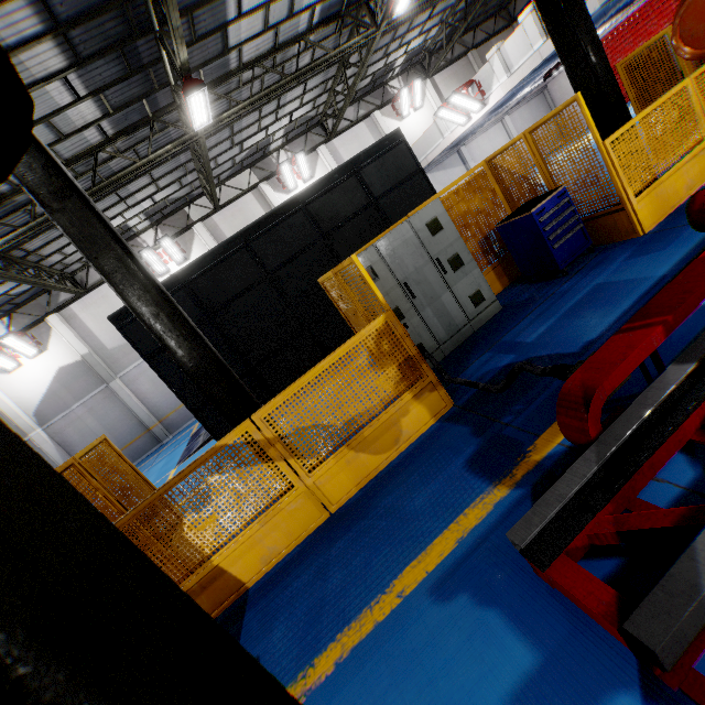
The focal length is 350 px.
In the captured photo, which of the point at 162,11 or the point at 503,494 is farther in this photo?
the point at 162,11

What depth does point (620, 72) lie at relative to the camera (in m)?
7.48

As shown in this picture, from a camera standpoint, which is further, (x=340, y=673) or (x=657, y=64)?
(x=657, y=64)

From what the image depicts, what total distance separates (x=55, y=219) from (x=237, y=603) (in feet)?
15.4

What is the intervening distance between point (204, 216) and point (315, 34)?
378 inches

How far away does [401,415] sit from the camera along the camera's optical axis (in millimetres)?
4312

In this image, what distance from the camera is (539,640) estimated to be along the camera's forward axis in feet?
6.37

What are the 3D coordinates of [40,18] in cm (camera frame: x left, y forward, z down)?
(594, 670, -636)

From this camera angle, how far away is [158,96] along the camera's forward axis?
10.4 meters

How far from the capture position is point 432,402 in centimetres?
443

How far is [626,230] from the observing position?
17.9 ft

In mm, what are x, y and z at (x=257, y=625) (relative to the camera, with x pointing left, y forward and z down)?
(902, 3336, 2580)

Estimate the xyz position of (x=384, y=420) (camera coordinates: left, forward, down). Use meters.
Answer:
(-0.39, 4.23, 0.81)

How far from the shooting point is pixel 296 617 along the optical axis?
3.12m

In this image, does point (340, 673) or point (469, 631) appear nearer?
point (469, 631)

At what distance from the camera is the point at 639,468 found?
2117 millimetres

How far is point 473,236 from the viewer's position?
22.1 feet

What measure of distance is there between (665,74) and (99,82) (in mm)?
12761

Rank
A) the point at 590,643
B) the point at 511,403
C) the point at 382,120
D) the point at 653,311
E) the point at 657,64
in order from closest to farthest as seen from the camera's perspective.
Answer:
1. the point at 590,643
2. the point at 653,311
3. the point at 511,403
4. the point at 657,64
5. the point at 382,120

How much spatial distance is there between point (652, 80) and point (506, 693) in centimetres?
1051

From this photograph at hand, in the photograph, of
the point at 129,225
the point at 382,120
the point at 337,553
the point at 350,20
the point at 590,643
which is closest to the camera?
the point at 590,643

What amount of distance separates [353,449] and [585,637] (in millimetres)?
2637

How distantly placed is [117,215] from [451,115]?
598 inches
